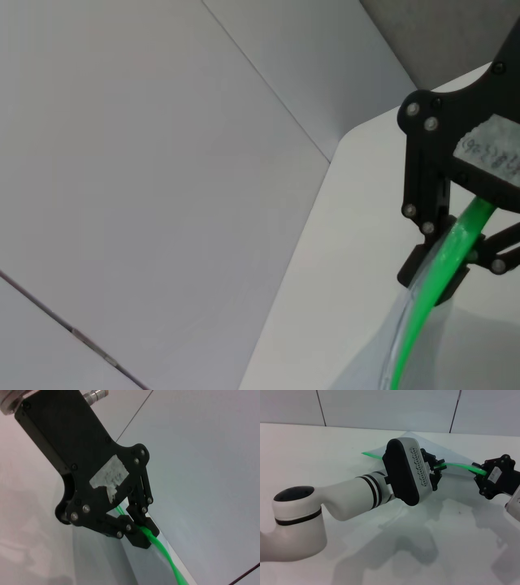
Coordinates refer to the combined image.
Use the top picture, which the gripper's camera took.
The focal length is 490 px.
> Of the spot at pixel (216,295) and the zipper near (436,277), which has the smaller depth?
The zipper near (436,277).
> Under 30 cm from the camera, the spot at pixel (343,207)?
No.
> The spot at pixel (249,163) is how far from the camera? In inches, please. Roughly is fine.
Around 22 in.
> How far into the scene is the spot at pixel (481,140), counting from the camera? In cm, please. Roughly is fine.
Around 16 cm.
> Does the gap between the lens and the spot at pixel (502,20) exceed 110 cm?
No.
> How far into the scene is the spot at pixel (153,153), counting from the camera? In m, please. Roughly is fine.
Around 0.47 m.
